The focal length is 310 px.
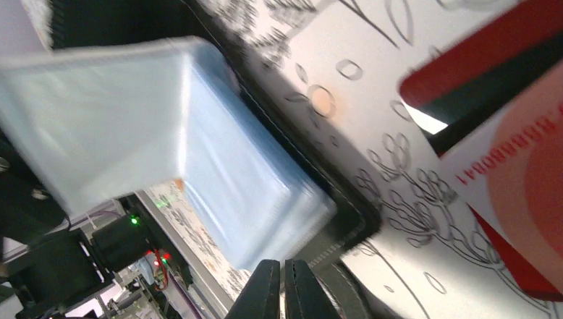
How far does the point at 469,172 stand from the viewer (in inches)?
2.44

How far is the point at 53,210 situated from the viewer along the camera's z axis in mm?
144

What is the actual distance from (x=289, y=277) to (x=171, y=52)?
0.075 meters

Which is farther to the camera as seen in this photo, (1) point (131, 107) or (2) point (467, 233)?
(1) point (131, 107)

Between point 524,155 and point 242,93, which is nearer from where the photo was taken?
point 524,155

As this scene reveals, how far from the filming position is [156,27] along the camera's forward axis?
0.393 feet

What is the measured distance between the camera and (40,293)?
0.324 meters

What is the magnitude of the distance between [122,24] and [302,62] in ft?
0.268

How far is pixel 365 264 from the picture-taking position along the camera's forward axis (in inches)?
4.09

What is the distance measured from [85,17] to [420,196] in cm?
13.4

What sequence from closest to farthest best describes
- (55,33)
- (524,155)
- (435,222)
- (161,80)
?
(524,155)
(435,222)
(161,80)
(55,33)

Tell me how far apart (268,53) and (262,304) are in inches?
2.65

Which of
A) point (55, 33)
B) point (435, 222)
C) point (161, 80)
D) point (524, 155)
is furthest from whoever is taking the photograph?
point (55, 33)

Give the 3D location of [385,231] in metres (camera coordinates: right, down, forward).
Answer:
(0.030, 0.021, 0.090)

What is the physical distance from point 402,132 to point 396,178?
0.013 m

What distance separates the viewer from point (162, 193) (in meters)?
0.298

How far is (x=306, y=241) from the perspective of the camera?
0.109 metres

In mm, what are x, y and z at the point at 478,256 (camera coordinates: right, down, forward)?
(45, 22, 70)

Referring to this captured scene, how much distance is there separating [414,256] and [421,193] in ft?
0.073

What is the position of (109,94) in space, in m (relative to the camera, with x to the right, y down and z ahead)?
(-0.055, -0.021, 0.099)

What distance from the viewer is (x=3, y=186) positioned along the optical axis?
12.7cm

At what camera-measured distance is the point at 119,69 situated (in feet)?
0.309
